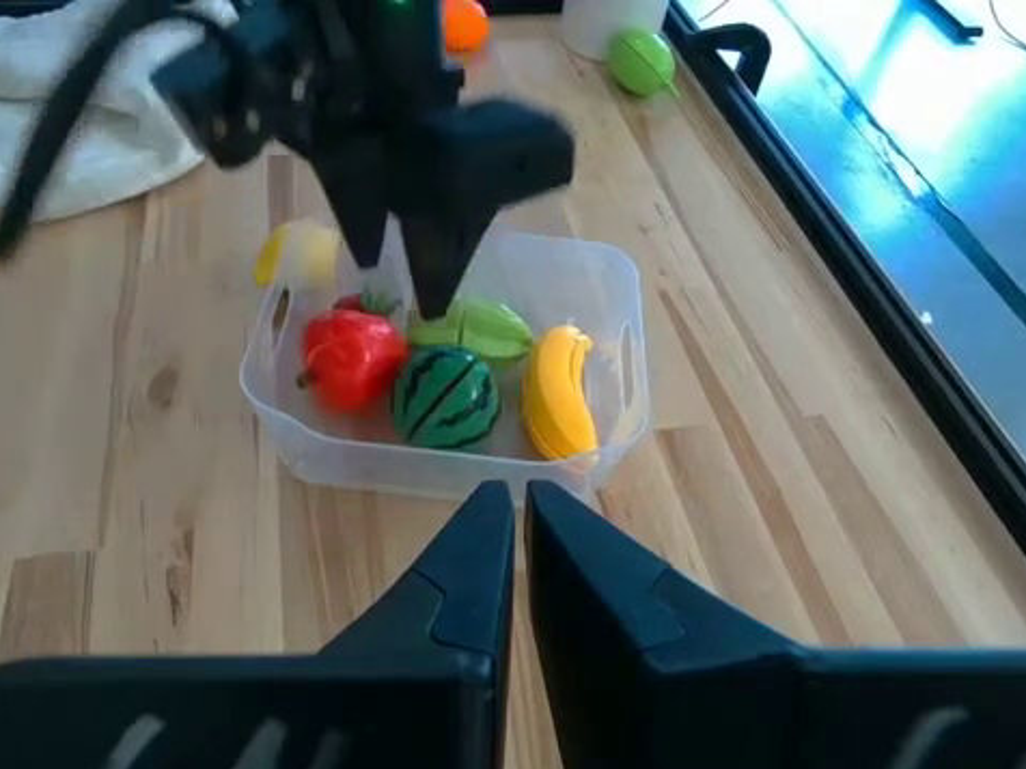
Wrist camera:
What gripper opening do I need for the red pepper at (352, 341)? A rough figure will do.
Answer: Width-wise, the red pepper at (352, 341) comes in at 2 inches.
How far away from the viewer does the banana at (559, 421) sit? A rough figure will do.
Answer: The depth of the banana at (559, 421) is 15 inches.
